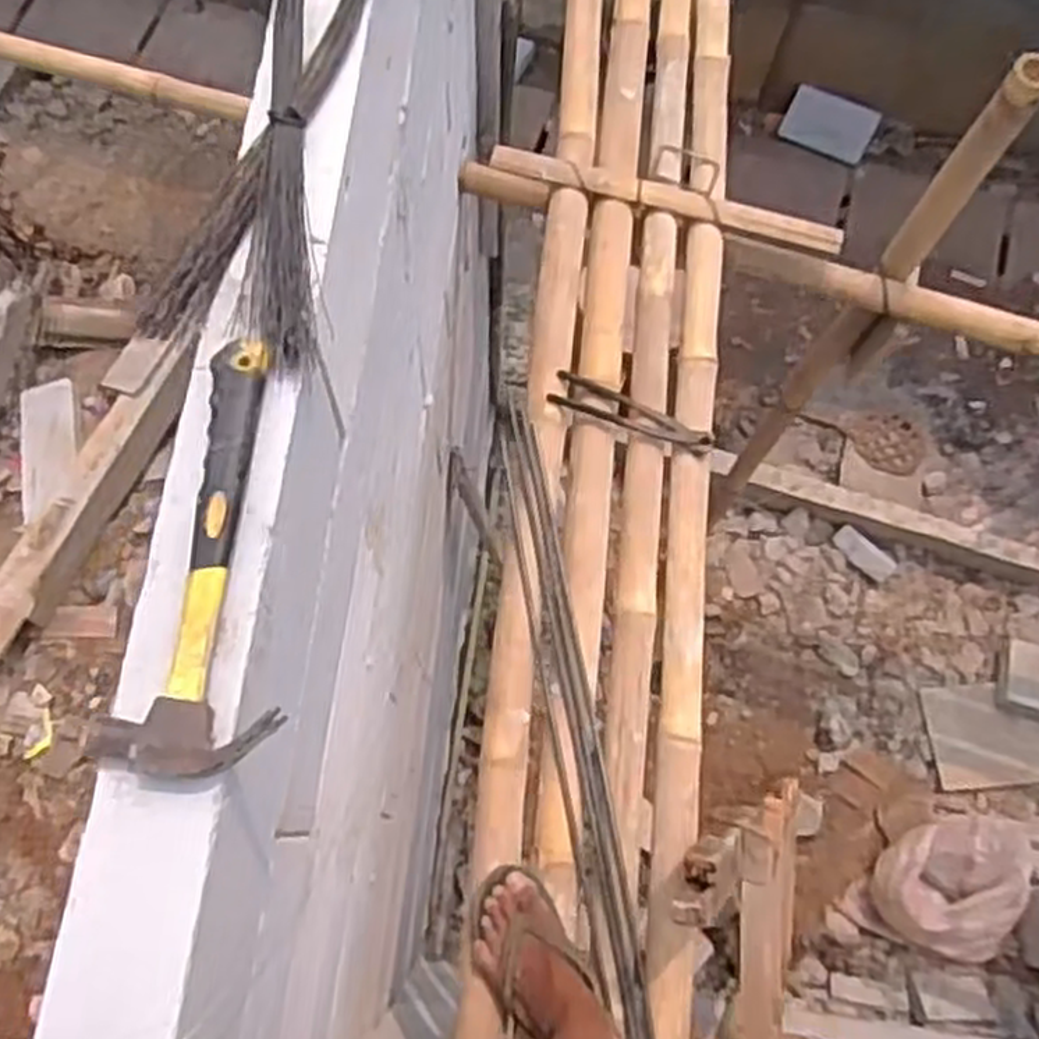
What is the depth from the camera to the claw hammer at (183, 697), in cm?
60.4
